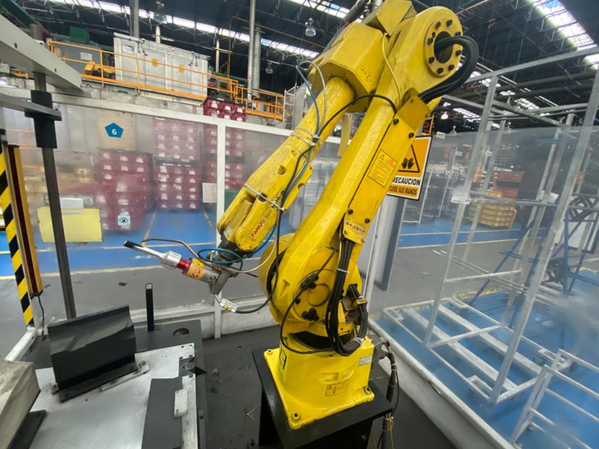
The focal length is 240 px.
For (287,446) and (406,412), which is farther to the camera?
(406,412)

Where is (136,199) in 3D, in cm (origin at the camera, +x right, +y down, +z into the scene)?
(-171, -26, 255)

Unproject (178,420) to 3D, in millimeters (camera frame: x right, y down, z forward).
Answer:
(-617, 1003, 1243)

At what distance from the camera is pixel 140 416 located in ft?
4.23

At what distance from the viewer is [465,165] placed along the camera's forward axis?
8.81ft

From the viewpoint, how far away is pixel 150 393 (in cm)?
135

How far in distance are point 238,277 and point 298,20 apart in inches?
408

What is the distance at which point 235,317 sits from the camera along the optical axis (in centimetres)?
304

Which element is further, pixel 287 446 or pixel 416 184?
pixel 416 184

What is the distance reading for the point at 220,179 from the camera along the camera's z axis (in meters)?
2.53

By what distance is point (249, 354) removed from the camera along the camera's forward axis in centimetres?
279

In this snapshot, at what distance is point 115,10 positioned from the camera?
999cm

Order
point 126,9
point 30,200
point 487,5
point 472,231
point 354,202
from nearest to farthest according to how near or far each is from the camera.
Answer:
point 354,202 → point 30,200 → point 472,231 → point 487,5 → point 126,9

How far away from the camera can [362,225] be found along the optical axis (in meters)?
1.20

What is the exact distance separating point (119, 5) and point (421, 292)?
44.9ft

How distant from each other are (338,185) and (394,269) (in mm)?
2416

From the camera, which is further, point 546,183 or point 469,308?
point 469,308

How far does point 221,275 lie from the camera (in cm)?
118

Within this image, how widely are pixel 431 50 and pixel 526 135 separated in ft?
5.67

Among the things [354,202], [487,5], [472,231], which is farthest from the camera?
[487,5]

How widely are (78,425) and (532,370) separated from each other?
384 centimetres

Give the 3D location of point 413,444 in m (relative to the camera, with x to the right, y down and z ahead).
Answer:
(0.99, 1.90, 2.10)

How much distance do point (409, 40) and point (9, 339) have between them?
438 centimetres
